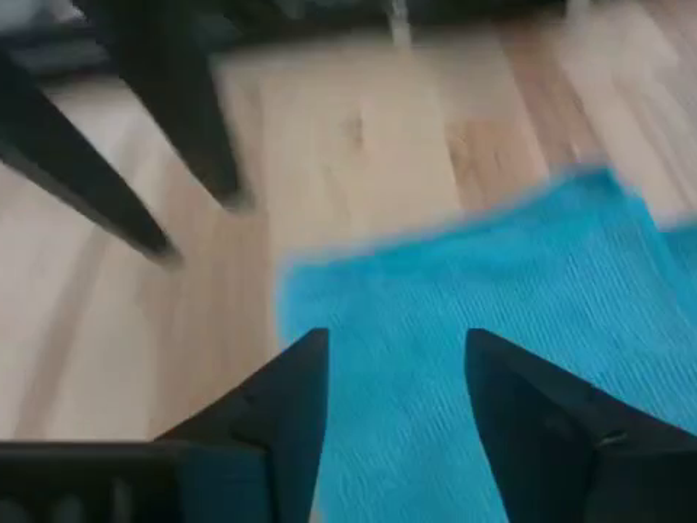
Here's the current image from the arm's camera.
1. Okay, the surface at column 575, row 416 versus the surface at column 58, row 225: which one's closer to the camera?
The surface at column 575, row 416, by the look of it.
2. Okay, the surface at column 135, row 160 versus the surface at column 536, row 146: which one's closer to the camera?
The surface at column 536, row 146, by the look of it.
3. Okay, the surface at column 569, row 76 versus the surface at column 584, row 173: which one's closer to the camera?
The surface at column 584, row 173, by the look of it.
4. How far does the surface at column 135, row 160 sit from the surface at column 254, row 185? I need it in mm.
~82 mm
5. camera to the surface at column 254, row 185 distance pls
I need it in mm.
The depth is 246 mm.
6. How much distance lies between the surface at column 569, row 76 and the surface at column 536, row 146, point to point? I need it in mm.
Straight line: 60 mm.
